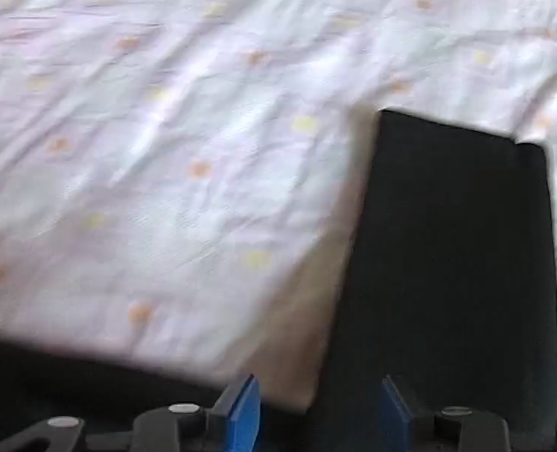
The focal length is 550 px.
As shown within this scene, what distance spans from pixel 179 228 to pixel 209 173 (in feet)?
0.107

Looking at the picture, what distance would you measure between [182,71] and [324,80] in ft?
0.262

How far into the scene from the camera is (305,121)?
0.927 feet

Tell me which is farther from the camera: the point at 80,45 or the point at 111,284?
the point at 80,45

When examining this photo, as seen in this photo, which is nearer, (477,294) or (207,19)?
(477,294)

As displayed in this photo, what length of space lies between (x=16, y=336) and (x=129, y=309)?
59 mm

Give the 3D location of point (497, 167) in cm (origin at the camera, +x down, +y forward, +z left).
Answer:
(-2.9, 24.7, -10.2)

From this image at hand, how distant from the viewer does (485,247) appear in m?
0.227

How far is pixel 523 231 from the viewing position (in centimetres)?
23.1

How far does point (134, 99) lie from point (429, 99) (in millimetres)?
161

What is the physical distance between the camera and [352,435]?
0.635 ft

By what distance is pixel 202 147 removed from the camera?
0.915 ft

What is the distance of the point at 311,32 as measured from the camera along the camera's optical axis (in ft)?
1.034

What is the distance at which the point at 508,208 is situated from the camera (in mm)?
236

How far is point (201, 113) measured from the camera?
0.290m

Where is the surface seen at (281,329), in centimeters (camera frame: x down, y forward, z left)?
(4.3, 22.8, -0.1)

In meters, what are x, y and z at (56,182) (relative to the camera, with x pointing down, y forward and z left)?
(-0.024, 0.276, 0.117)

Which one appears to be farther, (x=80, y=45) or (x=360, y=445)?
(x=80, y=45)

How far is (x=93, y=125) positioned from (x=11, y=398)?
0.152 meters

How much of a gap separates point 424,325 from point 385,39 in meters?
0.177

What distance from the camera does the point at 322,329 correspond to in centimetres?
22.8
